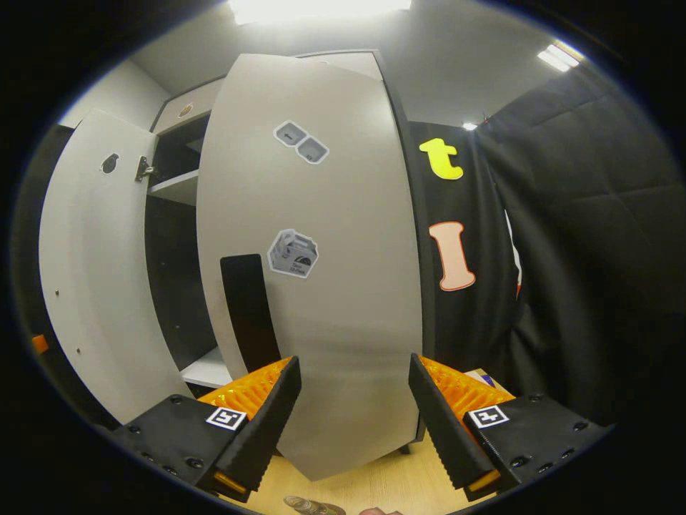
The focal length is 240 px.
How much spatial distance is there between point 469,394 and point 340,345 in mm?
218

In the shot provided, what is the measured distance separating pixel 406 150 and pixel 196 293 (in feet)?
2.044

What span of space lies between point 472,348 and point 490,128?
4.186ft

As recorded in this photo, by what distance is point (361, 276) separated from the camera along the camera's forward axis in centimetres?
28.0

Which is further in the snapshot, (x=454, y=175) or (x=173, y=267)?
(x=454, y=175)

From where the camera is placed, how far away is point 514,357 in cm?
79.6

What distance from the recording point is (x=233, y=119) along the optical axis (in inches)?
10.43

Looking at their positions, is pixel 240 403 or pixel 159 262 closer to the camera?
pixel 240 403

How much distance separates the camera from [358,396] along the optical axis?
0.940 ft

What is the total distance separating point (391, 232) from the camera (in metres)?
0.281

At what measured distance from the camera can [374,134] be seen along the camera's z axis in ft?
0.916

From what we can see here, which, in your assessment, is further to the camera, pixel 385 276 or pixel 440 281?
pixel 440 281

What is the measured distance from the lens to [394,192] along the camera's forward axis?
0.281 meters

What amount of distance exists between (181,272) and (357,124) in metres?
0.541

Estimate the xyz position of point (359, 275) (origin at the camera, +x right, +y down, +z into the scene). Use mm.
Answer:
(20, 26, 280)

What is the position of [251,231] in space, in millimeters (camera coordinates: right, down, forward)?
(-114, -37, 269)

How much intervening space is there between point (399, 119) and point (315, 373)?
44.8cm

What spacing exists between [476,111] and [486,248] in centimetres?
96.5

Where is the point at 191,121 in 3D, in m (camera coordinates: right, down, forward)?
(-0.336, -0.336, 0.329)

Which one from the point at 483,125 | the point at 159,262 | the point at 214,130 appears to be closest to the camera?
the point at 214,130

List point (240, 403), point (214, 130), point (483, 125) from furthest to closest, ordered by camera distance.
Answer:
1. point (483, 125)
2. point (214, 130)
3. point (240, 403)

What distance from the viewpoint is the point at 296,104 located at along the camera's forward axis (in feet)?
0.890

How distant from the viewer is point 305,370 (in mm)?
279
